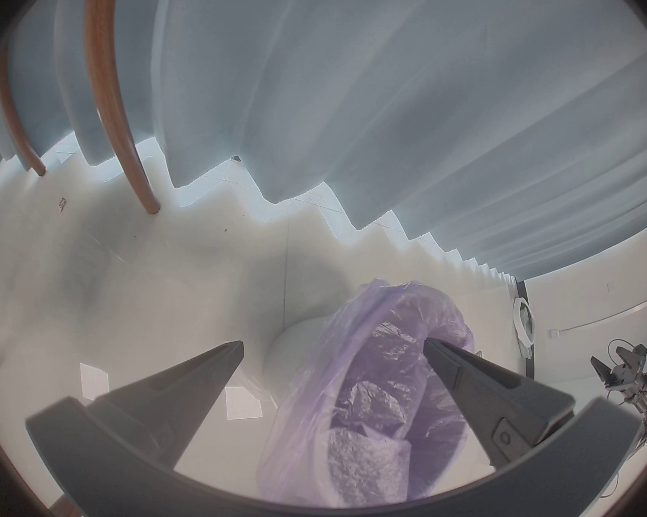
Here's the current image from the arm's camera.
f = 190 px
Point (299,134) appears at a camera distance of 22cm.
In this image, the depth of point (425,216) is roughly 48cm.
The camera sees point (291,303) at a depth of 36cm.
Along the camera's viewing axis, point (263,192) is 33cm out.
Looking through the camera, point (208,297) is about 29cm away.
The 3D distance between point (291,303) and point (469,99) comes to 45cm.
